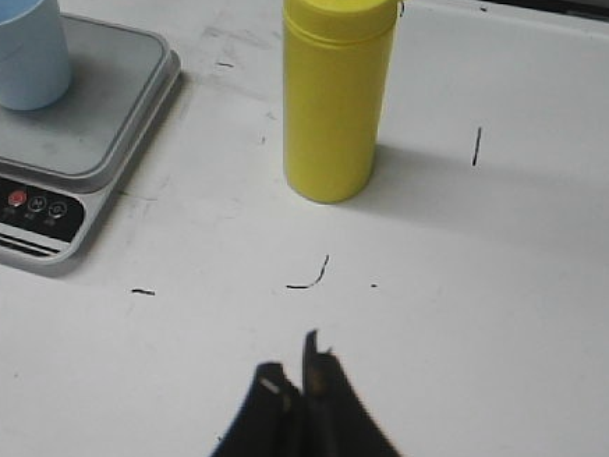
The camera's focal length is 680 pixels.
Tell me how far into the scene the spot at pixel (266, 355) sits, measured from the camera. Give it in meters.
I'd estimate 0.415 m.
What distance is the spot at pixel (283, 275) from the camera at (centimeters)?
Looks like 44.6 cm.
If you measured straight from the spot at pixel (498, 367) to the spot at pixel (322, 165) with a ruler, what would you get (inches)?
Best guess: 6.5 in.
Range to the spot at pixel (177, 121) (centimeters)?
Somewhere near 51.6 cm.
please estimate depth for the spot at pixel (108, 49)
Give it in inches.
Maybe 19.8 in.
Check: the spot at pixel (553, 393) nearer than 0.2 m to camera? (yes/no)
No
